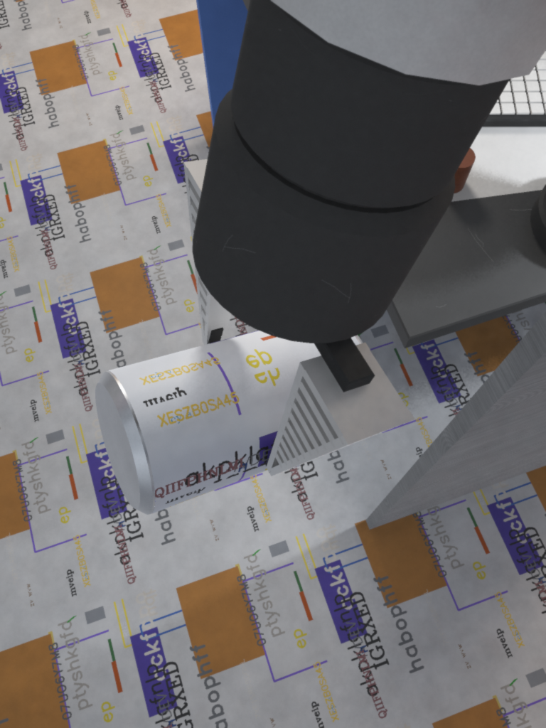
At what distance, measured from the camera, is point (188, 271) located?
4.964ft

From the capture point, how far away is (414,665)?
1190 mm

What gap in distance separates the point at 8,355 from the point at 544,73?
1.185 metres

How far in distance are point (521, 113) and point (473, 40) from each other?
808 millimetres

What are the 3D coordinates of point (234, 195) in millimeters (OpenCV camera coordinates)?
(-10, -46, 172)

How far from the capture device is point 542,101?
84.0cm

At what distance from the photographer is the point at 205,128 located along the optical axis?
1676 mm

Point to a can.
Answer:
(197, 416)

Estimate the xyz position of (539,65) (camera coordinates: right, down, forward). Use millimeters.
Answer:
(361, -405, 860)

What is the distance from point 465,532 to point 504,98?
32.46 inches

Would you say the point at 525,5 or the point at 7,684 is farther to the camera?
the point at 7,684

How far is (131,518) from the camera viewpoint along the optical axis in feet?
4.252

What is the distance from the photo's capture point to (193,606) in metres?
1.232

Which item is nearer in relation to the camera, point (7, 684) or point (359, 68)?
point (359, 68)

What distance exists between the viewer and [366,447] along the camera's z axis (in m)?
1.348

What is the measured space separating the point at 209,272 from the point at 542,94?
2.676 feet

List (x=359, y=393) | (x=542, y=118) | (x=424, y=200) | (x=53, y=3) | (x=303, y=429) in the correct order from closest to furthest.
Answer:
(x=424, y=200)
(x=359, y=393)
(x=303, y=429)
(x=542, y=118)
(x=53, y=3)

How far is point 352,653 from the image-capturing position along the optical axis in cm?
119.8
